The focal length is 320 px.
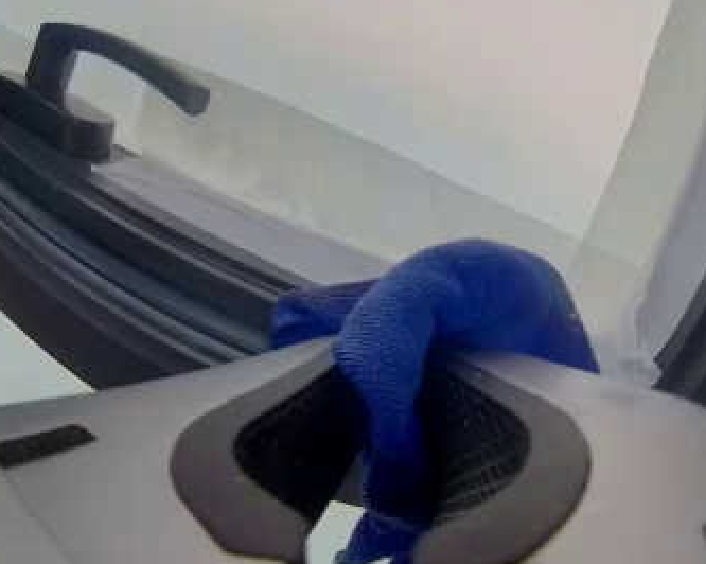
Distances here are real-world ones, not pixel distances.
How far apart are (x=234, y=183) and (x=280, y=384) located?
0.118 meters

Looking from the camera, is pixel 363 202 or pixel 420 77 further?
pixel 363 202

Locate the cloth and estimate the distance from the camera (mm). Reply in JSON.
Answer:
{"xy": [444, 319], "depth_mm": 97}

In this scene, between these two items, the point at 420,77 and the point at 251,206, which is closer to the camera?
the point at 420,77

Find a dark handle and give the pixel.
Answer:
(60,60)

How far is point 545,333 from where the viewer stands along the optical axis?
106mm

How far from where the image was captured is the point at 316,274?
144 millimetres

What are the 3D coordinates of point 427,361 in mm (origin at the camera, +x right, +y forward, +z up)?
(22, 99, -25)

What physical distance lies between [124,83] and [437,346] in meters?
0.210

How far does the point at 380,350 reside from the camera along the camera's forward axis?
94 mm

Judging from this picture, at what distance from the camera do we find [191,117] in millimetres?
148

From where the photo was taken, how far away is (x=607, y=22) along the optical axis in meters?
0.100

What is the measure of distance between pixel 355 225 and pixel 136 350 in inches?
4.39

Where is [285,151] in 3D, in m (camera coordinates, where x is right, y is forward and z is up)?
(-0.035, 0.151, 0.064)

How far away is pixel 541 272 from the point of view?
0.103m

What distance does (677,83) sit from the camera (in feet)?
0.343

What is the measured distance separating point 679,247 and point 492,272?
0.144 m

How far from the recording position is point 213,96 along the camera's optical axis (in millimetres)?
141
